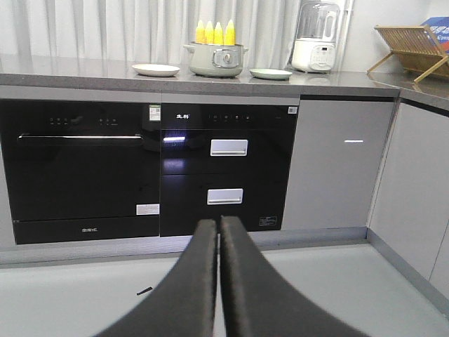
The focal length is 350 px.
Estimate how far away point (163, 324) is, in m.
0.062
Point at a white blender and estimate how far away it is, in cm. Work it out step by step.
Location: (317, 38)
Opposite edges: (296, 35), (334, 39)
Size in the image = √((334 - 296)² + (39 - 35)²) = 38 px
Actual size ≈ 21.9 cm
Distance from the camera = focal length · actual size / size in the image = 350 · 21.9 / 38 = 201.7 cm
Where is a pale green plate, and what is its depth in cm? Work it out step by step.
Location: (271, 74)
Opposite edges: (250, 73), (289, 75)
Size in the image = √((289 - 250)² + (75 - 73)²) = 39 px
Actual size ≈ 17.4 cm
Distance from the camera = focal length · actual size / size in the image = 350 · 17.4 / 39 = 156.2 cm
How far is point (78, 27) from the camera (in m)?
1.798
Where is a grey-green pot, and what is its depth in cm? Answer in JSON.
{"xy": [216, 59], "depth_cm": 142.7}
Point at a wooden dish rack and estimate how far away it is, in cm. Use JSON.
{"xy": [413, 45], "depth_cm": 185.8}
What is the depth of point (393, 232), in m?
1.613
